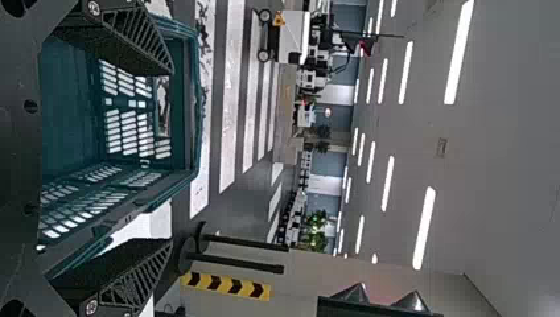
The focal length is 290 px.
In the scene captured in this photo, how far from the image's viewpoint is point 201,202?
2772 mm

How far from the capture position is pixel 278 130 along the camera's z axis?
6760 millimetres

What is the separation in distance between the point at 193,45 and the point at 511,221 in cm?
285.3

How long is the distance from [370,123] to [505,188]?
711.1 cm

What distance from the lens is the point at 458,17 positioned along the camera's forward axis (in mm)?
3739

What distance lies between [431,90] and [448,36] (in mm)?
779

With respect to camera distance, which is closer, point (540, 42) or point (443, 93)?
point (540, 42)

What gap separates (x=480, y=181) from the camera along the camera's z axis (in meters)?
2.805

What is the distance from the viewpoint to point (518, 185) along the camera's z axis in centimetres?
226.8

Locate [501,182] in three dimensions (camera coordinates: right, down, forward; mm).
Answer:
(1939, 226, 2489)

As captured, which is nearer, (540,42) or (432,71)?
(540,42)

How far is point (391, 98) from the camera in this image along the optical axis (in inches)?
270.26

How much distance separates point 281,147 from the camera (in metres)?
6.921

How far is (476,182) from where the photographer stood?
287.2 cm

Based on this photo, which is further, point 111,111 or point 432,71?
point 432,71

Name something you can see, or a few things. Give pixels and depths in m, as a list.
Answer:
- wheeled white cart (295, 36): 4.065 m
- yellow-and-black striped panel (225, 284): 2.463 m

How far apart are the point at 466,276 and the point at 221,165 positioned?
9.126ft

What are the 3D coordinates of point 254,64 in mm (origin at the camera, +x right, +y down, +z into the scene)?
(-373, -1343, 4122)
